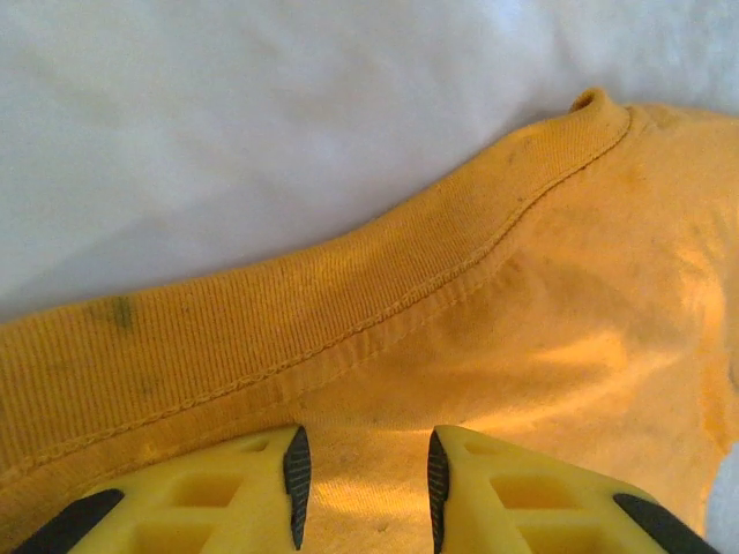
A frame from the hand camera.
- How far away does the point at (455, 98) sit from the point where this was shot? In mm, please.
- That's 102 millimeters.
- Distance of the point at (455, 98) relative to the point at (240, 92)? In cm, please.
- Roughly 5 centimeters.
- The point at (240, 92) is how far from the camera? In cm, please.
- It's roughly 7 centimeters from the lens.
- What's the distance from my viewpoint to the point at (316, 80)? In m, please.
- Looks like 0.08 meters.
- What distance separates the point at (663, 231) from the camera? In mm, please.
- Maybe 167 millimeters.
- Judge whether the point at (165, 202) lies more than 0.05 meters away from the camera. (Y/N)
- Y
